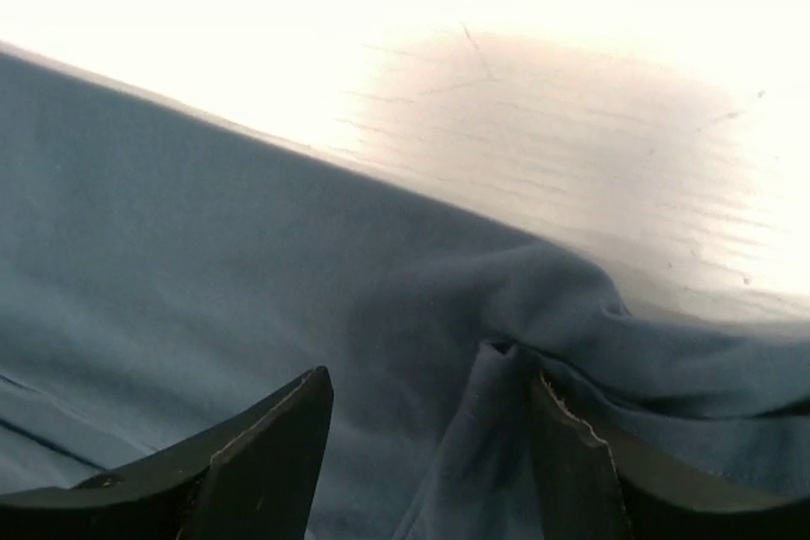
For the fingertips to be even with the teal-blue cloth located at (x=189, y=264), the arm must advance 43 millimetres.
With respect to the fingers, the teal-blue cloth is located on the left.
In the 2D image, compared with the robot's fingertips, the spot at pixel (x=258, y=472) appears lower.
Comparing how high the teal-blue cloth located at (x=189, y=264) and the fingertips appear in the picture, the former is higher.
